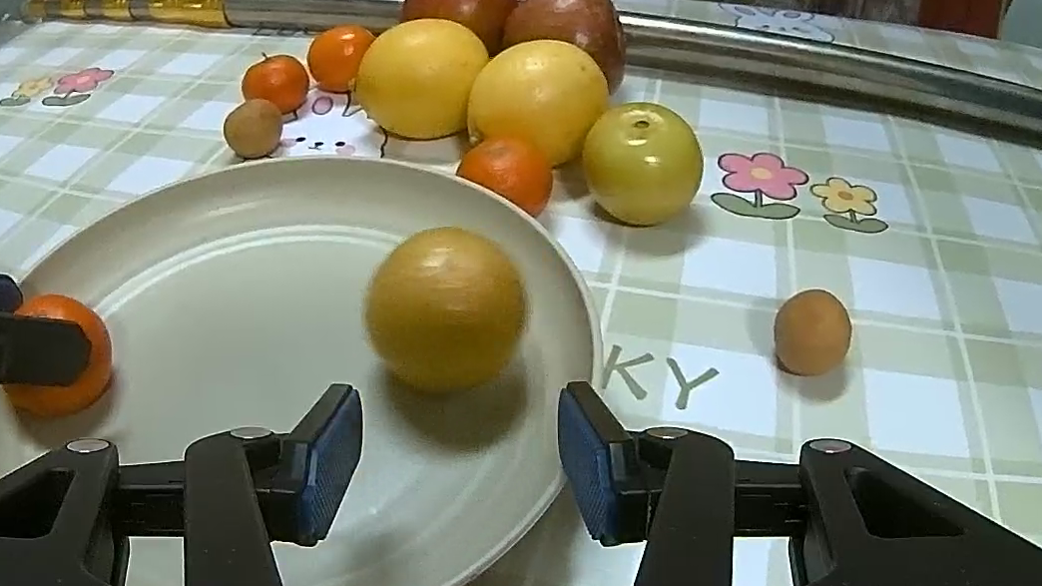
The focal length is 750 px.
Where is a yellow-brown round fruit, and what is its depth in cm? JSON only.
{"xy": [447, 308], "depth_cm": 18.7}
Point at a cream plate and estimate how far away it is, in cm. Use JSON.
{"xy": [236, 247], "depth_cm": 27.7}
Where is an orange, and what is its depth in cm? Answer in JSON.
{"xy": [64, 399], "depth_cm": 20.2}
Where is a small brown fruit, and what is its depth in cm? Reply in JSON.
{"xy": [811, 331], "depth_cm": 20.9}
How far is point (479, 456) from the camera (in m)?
0.198
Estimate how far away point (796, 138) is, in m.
0.341
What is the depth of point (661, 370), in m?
0.227
